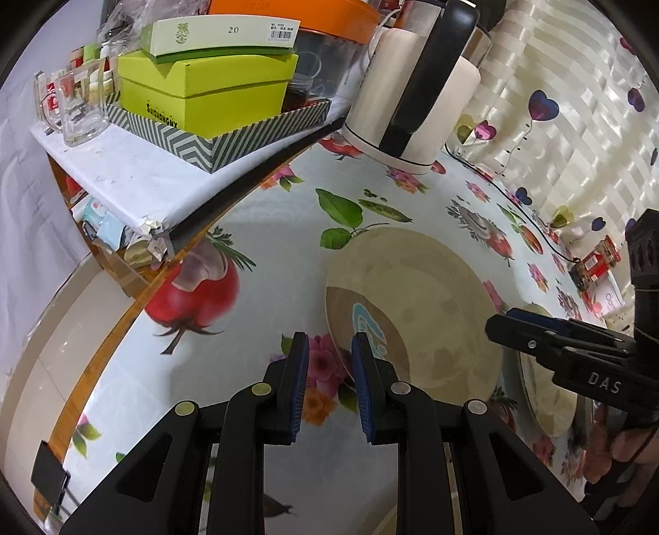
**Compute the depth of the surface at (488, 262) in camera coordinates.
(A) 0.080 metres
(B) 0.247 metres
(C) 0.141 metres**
B

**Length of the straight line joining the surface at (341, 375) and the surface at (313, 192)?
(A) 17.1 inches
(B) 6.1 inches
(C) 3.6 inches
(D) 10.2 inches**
B

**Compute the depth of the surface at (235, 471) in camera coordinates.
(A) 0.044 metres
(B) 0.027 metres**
A

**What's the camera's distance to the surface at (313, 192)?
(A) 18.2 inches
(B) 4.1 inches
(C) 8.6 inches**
C

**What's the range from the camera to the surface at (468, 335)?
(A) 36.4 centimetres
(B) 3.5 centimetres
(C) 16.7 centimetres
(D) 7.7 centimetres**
C

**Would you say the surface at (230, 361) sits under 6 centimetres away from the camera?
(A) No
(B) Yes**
A

